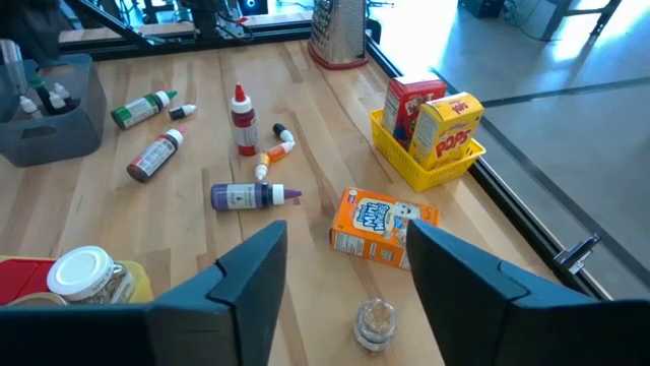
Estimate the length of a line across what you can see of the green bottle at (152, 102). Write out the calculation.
Actual span ≈ 12.0 cm
Opposite edges: (115, 121), (175, 91)
Span in pixels = sqrt((175 - 115)^2 + (121 - 91)^2) = 67 px
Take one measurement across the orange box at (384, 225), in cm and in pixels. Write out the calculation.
Actual span ≈ 8.0 cm
Opposite edges: (375, 259), (392, 198)
Span in pixels = sqrt((392 - 375)^2 + (259 - 198)^2) = 63 px
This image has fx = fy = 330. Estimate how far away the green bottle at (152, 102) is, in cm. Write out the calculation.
Distance = focal length * actual span / span in pixels = 330 * 12.0 / 67 = 59.1 cm
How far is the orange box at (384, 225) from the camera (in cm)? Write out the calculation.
Distance = focal length * actual span / span in pixels = 330 * 8.0 / 63 = 41.9 cm
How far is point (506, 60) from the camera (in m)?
2.637
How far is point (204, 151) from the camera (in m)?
0.537
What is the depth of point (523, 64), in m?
2.591
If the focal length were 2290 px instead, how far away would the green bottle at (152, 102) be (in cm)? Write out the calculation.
Distance = focal length * actual span / span in pixels = 2290 * 12.0 / 67 = 410.1 cm
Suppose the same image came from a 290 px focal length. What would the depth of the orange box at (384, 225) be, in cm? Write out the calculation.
Distance = focal length * actual span / span in pixels = 290 * 8.0 / 63 = 36.8 cm
